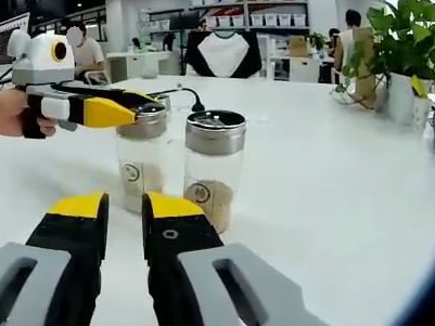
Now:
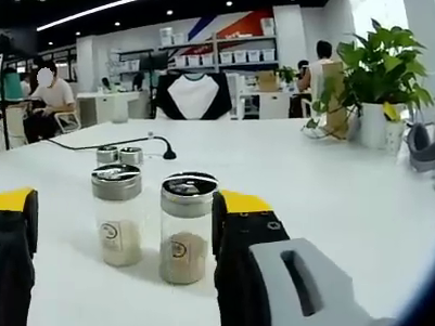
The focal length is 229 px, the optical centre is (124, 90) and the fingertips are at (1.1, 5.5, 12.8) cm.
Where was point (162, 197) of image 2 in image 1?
[185, 132]
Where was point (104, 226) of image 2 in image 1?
[126, 167]
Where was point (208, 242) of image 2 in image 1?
[232, 190]
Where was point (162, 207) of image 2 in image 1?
[185, 143]
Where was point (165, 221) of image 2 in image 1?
[189, 161]
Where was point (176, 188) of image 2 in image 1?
[201, 123]
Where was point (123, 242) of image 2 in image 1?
[145, 185]
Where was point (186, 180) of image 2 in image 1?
[211, 114]
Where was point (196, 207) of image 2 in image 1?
[223, 143]
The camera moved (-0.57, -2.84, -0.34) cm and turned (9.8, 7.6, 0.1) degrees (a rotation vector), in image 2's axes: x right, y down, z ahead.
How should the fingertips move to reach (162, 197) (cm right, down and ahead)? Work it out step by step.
Match in image 1: (185, 132)
Lens distortion: too large to triangulate
Estimated depth ~ 18.7 cm
Right of the camera ~ 3.4 cm
Down from the camera ~ 9.6 cm
From the fingertips = (right, down, depth) - fingertips = (3.4, 9.6, 18.7) - (1.1, 5.5, 12.8) = (2.3, 4.1, 5.9) cm
Is that point where the fingertips would close? no
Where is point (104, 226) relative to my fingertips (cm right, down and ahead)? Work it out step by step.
Match in image 1: (126, 167)
Lens distortion: too large to triangulate
Estimated depth ~ 21.6 cm
Right of the camera ~ -2.1 cm
Down from the camera ~ 14.8 cm
From the fingertips = (right, down, depth) - fingertips = (-2.1, 14.8, 21.6) - (1.1, 5.5, 12.8) = (-3.2, 9.3, 8.8) cm
Is that point where the fingertips would close? no
